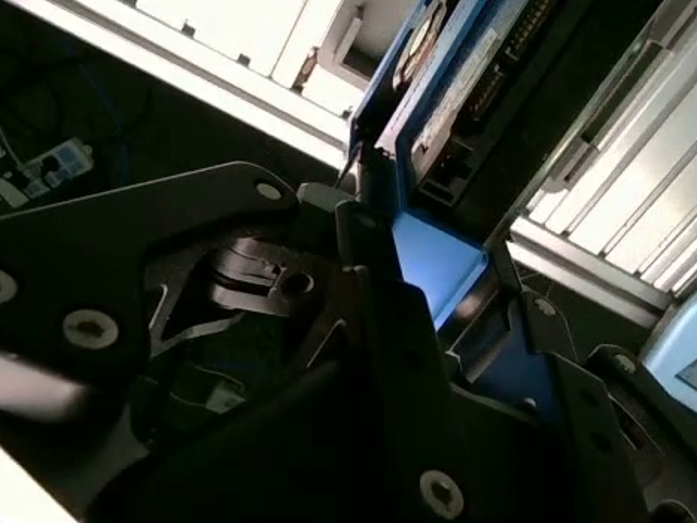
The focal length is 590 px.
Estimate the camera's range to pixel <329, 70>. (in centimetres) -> 39.7 cm.
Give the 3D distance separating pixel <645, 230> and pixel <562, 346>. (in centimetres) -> 40.5 cm.
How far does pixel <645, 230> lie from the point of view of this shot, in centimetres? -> 46.2 cm.
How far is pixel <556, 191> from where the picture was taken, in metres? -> 0.439 m.
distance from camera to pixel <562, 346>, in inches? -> 4.4 in.
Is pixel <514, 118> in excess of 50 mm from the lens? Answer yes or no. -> Yes.
